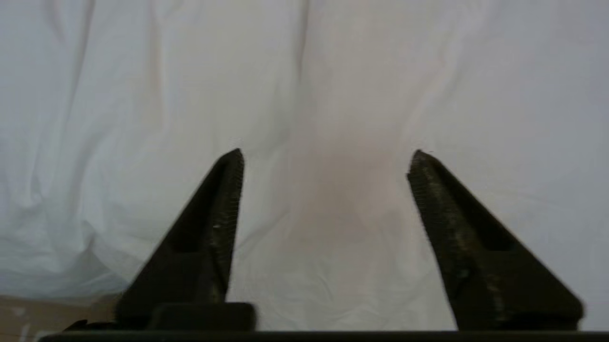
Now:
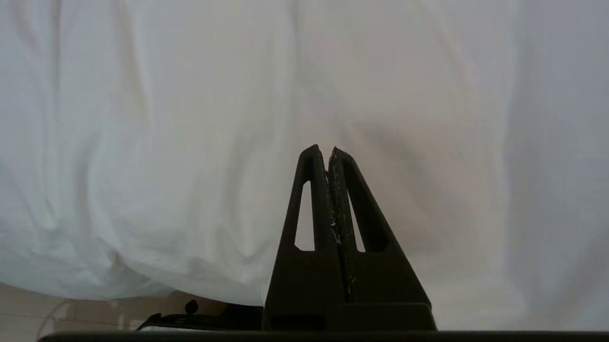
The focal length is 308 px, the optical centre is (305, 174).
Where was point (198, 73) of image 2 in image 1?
[212, 90]
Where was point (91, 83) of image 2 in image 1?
[111, 79]
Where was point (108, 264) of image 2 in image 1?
[81, 248]
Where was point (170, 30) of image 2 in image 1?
[192, 50]
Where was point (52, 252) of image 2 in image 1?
[16, 232]
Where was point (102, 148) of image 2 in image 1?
[109, 138]
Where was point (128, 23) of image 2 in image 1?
[155, 37]
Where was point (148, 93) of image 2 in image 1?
[164, 98]
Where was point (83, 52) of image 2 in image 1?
[108, 52]
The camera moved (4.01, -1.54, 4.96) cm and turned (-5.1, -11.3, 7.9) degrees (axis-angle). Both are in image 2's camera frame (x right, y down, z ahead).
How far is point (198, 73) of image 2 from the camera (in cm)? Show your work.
In image 1: (212, 90)
Lens distortion: small
Without the rotation = (212, 90) rotated by (5.1, 11.3, -7.9) degrees = (261, 73)
Disparity in x = 261 - 198 = 63 px
Pixels from centre = 261 - 305 = -44 px
Depth = (focal length * move right - pixels from centre * move ahead) / disparity = (308 * 4.01 - (-44) * 4.96) / 63 = (1235.08 - (-218.24)) / 63 = 1453.32 / 63 = 23.1 cm
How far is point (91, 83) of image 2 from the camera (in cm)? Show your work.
In image 1: (111, 79)
Lens distortion: small
Without the rotation = (111, 79) rotated by (5.1, 11.3, -7.9) degrees = (172, 81)
Disparity in x = 172 - 91 = 81 px
Pixels from centre = 172 - 305 = -133 px
Depth = (focal length * move right - pixels from centre * move ahead) / disparity = (308 * 4.01 - (-133) * 4.96) / 81 = (1235.08 - (-659.68)) / 81 = 1894.76 / 81 = 23.4 cm
